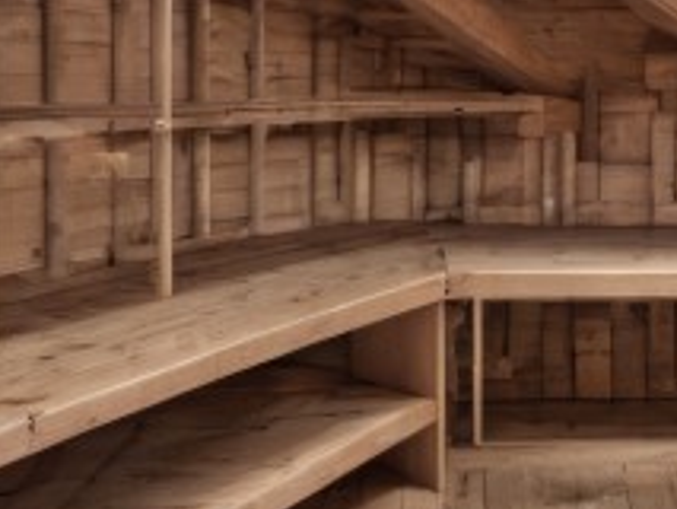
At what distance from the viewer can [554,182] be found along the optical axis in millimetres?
4636

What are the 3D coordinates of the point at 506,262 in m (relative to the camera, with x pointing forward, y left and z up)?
(3.66, -0.64, -0.03)

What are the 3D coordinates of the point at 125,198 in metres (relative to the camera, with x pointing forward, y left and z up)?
(3.79, 0.75, 0.21)

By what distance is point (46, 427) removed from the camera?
2.21m

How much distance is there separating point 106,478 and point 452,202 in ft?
7.57

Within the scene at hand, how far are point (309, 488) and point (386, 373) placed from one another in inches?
30.2

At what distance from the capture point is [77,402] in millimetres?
2285

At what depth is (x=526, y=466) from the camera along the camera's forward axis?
3717mm

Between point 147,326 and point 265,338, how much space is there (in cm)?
33

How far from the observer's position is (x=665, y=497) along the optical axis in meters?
3.32

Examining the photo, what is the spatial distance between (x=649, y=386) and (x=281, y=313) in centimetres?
244

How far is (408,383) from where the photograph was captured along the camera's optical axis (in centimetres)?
358

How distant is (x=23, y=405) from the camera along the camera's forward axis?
2232 millimetres

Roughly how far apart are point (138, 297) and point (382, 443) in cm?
90

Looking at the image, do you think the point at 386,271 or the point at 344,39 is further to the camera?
the point at 344,39

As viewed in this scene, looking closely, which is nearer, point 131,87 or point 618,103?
point 131,87

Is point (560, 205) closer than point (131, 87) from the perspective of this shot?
No

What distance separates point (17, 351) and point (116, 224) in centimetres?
116

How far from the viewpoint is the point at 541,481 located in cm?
356

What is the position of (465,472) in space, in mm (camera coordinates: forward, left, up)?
(3689, -487, -812)

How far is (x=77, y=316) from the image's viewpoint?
299 cm
